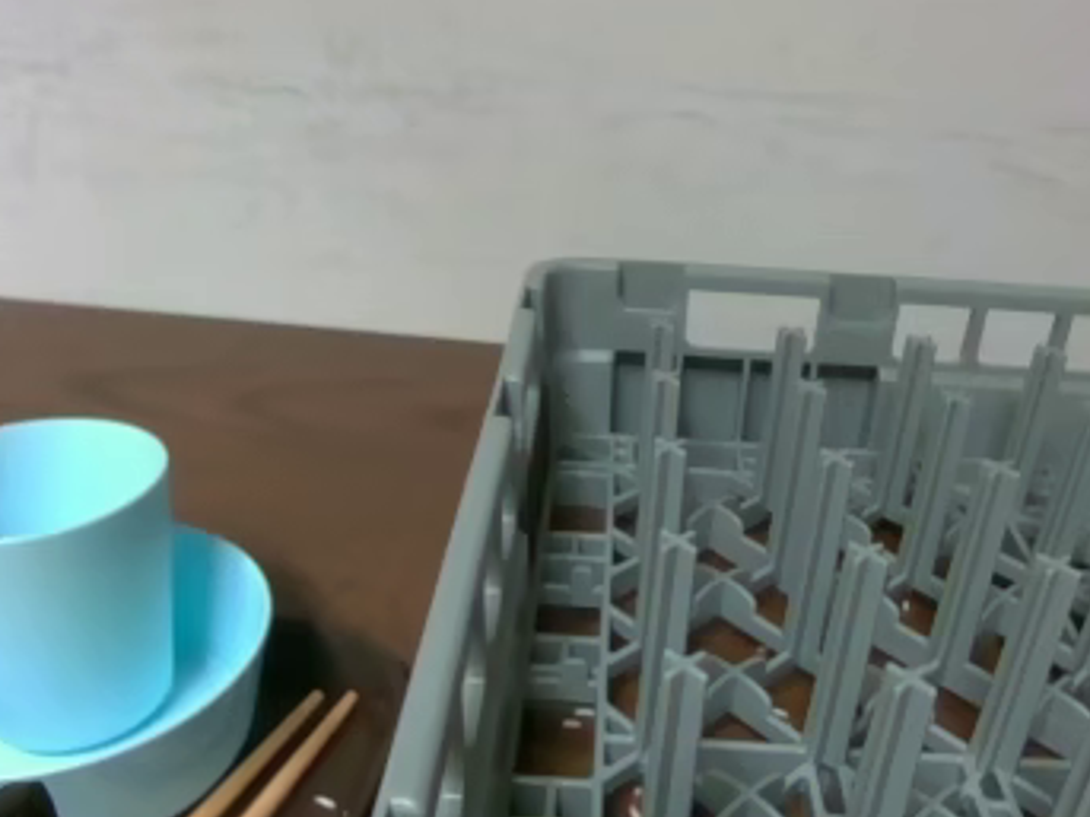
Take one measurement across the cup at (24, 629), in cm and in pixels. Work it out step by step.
Real span ≈ 9.9 cm
Edges: (20, 424), (27, 748)
Span in pixels = √((27 - 20)² + (748 - 424)²) = 324 px
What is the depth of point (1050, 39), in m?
0.50
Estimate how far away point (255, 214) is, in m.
0.60
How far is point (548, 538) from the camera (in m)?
0.42
